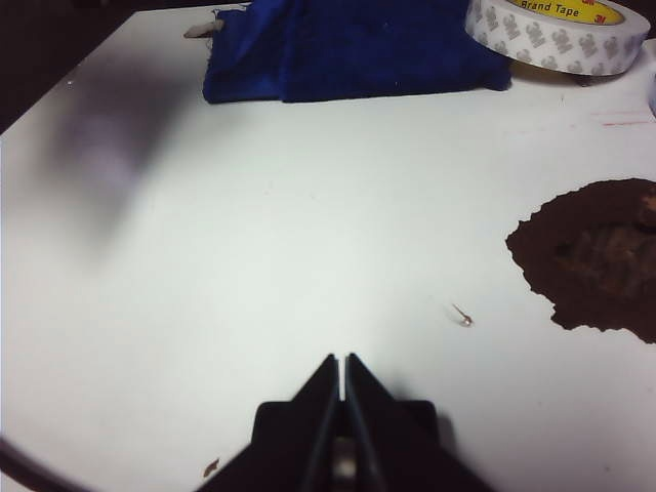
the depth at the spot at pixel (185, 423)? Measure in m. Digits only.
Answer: 0.151
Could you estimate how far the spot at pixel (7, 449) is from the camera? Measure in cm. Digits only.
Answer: 14.8
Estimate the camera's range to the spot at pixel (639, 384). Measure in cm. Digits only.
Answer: 15.3
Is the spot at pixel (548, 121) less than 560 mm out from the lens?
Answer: Yes.
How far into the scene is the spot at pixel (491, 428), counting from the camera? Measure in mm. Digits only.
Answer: 145
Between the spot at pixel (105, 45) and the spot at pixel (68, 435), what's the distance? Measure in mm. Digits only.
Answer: 376
